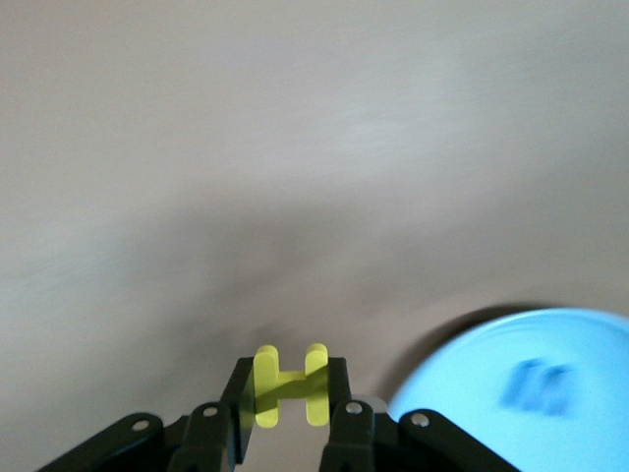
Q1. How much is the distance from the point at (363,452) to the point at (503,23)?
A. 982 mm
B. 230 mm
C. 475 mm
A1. B. 230 mm

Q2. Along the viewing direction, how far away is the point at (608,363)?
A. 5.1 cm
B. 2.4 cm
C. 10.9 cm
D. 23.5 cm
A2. D. 23.5 cm

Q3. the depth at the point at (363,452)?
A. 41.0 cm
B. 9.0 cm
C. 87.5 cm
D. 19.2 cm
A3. B. 9.0 cm

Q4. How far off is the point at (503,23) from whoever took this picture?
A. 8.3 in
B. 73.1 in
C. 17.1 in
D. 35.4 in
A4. A. 8.3 in

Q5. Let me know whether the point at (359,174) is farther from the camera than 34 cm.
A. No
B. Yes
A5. A. No

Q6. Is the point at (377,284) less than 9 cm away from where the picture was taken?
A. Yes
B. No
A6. B. No

